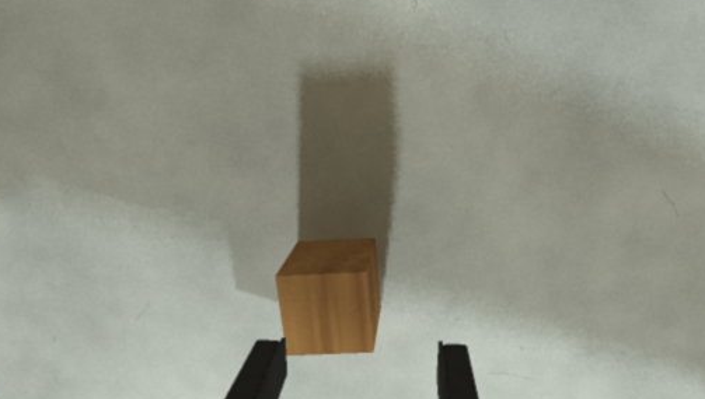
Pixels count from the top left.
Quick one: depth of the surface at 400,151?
Looks like 17.3 cm.

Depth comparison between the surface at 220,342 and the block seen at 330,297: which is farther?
The surface at 220,342 is further away.

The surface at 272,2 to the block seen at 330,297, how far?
Approximately 9.7 cm.

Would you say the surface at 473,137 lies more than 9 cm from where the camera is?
yes

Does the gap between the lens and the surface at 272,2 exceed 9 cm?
yes

